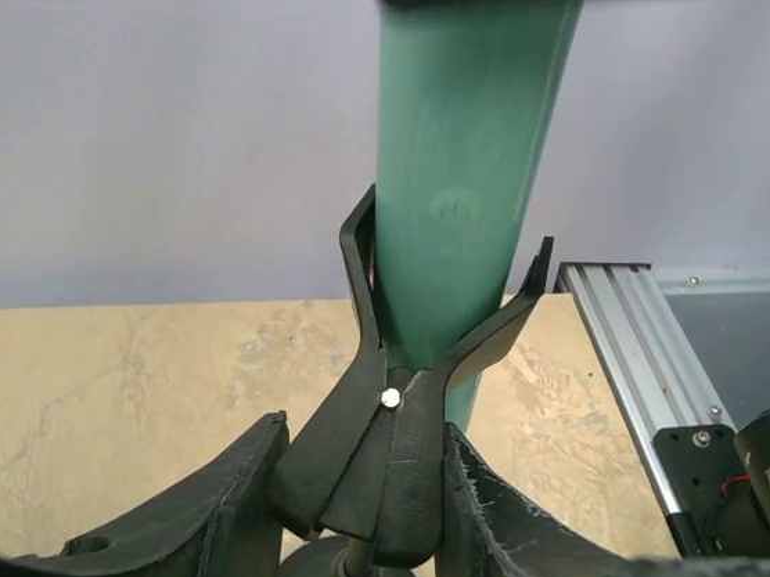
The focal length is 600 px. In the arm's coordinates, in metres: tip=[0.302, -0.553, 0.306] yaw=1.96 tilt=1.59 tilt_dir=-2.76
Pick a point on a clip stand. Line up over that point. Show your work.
Clip stand: pixel (353, 483)
Where the gripper would land: (362, 433)
Gap right in the picture: about -0.001 m
Gap up in the picture: about -0.023 m
Picture right, in the arm's axes = (cos(yaw), sin(yaw)) = (cos(1.96), sin(1.96)) = (-0.379, 0.925)
Picture up, in the arm's axes = (-sin(yaw), cos(yaw)) = (-0.925, -0.379)
Move = gap right * picture right + gap up * picture up = -0.001 * (-0.379, 0.925) + (-0.023) * (-0.925, -0.379) = (0.022, 0.008) m
Target = tip + move = (0.302, -0.553) + (0.022, 0.008) = (0.324, -0.545) m
Distance to move = sqrt(0.022^2 + 0.008^2) = 0.023 m
Lined up before the move (within 0.02 m)? 0.023 >= 0.02, so no
